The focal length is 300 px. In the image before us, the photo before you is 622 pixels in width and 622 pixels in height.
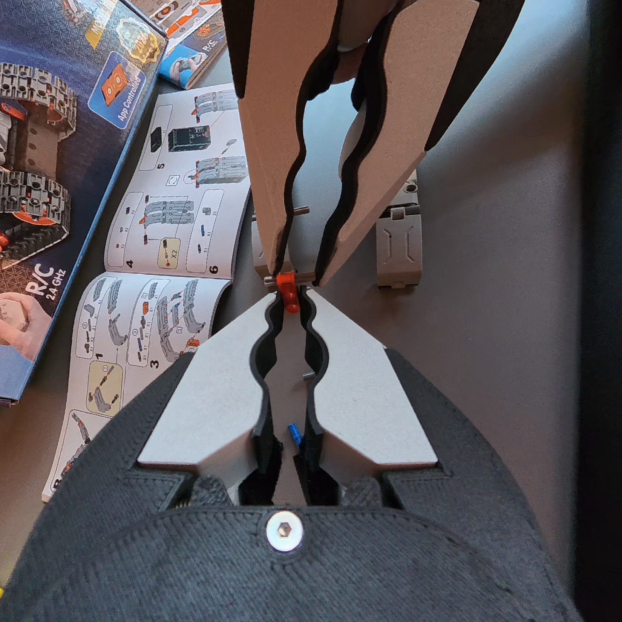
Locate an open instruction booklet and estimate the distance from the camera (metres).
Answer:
(175, 212), 0.243 metres

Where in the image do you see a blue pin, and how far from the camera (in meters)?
(293, 432), 0.182 meters

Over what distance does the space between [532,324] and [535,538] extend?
0.488 ft

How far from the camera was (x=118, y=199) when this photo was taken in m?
0.269

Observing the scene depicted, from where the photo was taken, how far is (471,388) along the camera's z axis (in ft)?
0.564

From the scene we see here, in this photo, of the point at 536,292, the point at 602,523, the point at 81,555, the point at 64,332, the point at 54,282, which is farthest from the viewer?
the point at 64,332

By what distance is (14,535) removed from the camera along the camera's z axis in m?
0.211

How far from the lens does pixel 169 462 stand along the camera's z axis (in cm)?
6.2

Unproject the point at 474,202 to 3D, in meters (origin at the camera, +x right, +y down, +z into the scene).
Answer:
(0.101, -0.067, 0.199)

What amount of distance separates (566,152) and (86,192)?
12.75 inches

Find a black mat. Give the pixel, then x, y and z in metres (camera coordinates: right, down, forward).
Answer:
(621, 271), at (0.149, -0.018, 0.157)

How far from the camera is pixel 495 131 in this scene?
0.208 m

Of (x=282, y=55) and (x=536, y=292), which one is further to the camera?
(x=536, y=292)

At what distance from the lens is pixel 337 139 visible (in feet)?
0.772

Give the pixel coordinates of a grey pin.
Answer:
(307, 375)

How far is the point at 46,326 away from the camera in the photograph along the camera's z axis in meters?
0.211

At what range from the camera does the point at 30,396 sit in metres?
0.240

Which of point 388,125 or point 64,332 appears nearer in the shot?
point 388,125

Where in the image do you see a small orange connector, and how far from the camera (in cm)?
(286, 283), 13.6 cm

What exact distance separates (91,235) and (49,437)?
0.164m

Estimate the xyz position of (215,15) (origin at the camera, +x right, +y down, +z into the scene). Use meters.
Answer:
(-0.095, -0.289, 0.302)

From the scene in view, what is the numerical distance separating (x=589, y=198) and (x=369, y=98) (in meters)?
0.148

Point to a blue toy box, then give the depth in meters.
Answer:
(10, 154), 0.196 meters
